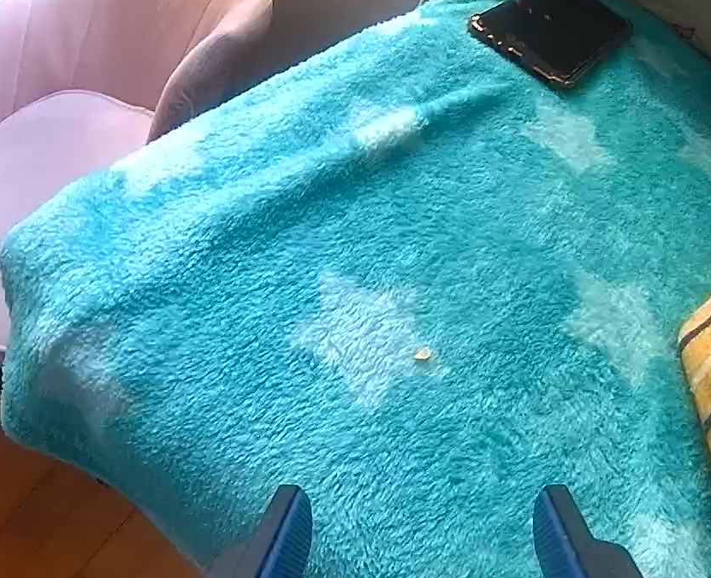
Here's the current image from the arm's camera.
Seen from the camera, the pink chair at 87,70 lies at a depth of 71.6cm.
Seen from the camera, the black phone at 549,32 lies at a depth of 31.4cm.
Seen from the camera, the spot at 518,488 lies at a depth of 16.8cm.
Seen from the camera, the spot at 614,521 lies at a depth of 16.1cm.
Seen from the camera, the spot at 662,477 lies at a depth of 17.0cm.
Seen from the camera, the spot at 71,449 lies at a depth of 19.4cm.
